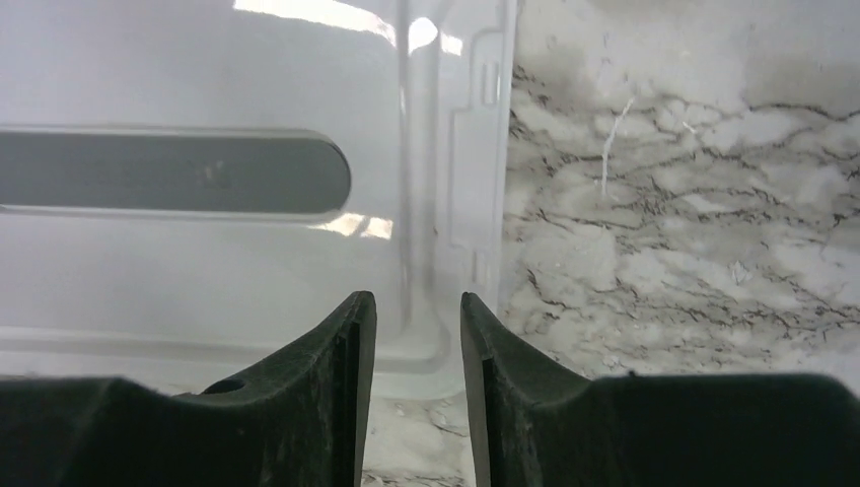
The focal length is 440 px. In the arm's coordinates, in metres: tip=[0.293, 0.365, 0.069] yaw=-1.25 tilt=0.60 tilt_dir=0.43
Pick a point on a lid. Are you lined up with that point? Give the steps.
Lid: at (252, 142)
Where the gripper would land if lowered vertically: (429, 256)
Gap right in the picture ≈ -0.072 m
Gap up in the picture ≈ 0.051 m
Picture right, in the arm's axes = (cos(yaw), sin(yaw)) = (cos(-1.25), sin(-1.25)) = (0.315, -0.949)
Picture up, in the arm's axes = (-sin(yaw), cos(yaw)) = (0.949, 0.315)
Move = gap right * picture right + gap up * picture up = -0.072 * (0.315, -0.949) + 0.051 * (0.949, 0.315) = (0.026, 0.084) m
New position = tip + move = (0.293, 0.365) + (0.026, 0.084) = (0.319, 0.449) m
Length of the move = sqrt(0.026^2 + 0.084^2) = 0.088 m
Lined up (within 0.02 m)? 0.088 >= 0.02, so no
